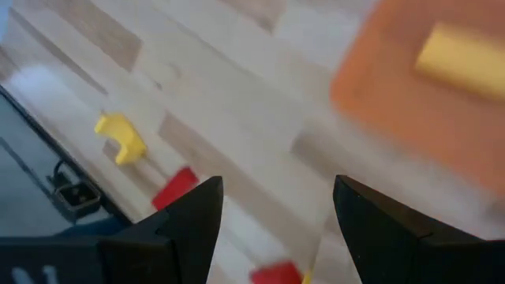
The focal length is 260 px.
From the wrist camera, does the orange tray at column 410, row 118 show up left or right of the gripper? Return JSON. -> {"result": "right"}
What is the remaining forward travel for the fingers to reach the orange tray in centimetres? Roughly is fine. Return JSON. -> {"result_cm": 11}
